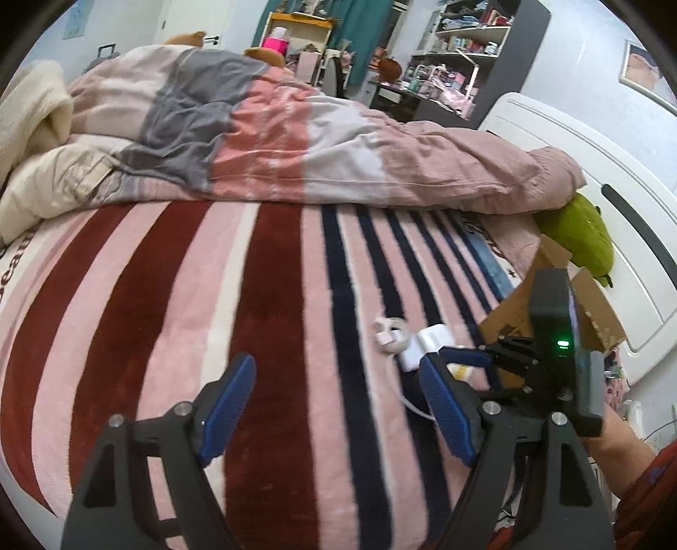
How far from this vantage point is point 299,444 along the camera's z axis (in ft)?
0.602

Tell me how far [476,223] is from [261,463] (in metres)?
0.744

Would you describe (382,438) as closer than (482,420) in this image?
No

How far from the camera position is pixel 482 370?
30.1 cm

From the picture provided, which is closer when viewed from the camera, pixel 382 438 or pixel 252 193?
pixel 382 438

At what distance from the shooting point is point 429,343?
0.963 ft

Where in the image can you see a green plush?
(579, 236)

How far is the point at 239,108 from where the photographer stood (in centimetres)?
37.0

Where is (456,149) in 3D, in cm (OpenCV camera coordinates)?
(27.2, -31.3, 49.1)

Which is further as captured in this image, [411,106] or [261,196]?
[411,106]

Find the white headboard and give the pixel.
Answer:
(592, 169)

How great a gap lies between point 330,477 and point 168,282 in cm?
25.1

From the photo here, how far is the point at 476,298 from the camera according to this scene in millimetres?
413

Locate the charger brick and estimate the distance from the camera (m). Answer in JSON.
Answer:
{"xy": [427, 342], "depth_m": 0.294}

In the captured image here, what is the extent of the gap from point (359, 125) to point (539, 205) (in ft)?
1.729

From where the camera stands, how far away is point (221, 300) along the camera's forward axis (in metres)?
0.254

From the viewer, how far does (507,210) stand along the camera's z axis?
1.871 feet

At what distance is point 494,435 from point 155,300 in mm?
291

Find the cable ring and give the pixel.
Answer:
(390, 327)

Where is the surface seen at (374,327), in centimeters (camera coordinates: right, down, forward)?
(4.3, 4.8, 29.9)

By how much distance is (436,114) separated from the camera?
3.752ft
